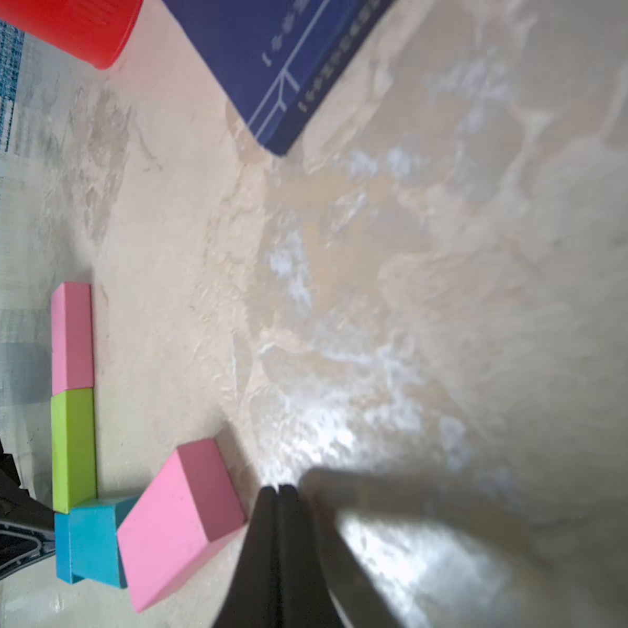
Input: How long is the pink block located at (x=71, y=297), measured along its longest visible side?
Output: That's around 60 millimeters.
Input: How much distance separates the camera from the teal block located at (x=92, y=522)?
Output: It's about 161 millimeters away.
